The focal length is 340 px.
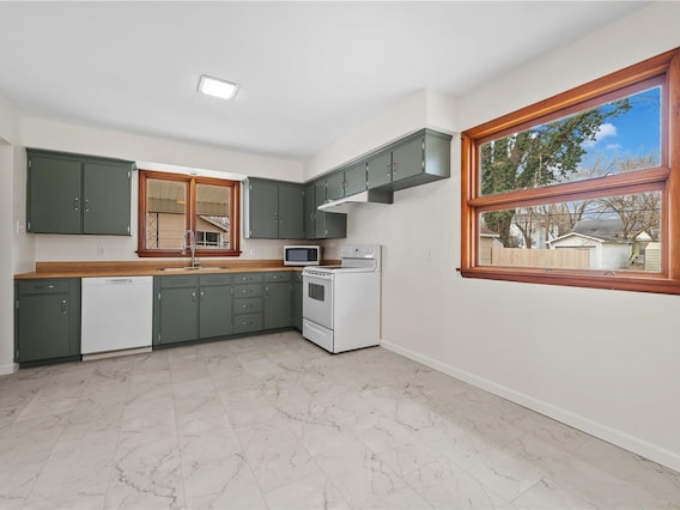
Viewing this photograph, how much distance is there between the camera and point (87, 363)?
3.55m

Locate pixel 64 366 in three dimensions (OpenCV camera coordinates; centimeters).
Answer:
(-277, 113, 343)

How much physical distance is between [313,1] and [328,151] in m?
2.58

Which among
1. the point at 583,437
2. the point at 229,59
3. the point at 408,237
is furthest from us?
the point at 408,237

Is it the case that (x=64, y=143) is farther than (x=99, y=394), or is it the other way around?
(x=64, y=143)

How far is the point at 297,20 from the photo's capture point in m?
2.10

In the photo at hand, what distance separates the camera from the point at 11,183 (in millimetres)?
3256

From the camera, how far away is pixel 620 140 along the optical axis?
7.04 feet

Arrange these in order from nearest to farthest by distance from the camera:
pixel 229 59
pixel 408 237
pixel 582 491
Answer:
pixel 582 491, pixel 229 59, pixel 408 237

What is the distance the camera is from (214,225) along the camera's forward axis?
497 cm

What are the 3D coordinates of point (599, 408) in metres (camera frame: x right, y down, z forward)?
(1.66, 0.98, 2.11)

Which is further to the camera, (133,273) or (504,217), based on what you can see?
(133,273)

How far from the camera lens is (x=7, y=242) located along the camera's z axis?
323 cm

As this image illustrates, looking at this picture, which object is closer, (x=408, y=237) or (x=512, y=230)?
(x=512, y=230)

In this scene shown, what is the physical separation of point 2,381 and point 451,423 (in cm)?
385

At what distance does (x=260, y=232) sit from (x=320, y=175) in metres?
1.20

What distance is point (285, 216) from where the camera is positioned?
509 cm

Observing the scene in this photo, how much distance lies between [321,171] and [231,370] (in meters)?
2.79

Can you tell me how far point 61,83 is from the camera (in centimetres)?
288

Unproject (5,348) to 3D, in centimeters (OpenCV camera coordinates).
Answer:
(-317, 89, 325)

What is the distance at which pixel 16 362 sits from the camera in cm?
331

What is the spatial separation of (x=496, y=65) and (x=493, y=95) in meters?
0.29

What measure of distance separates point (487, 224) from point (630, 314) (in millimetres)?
1259
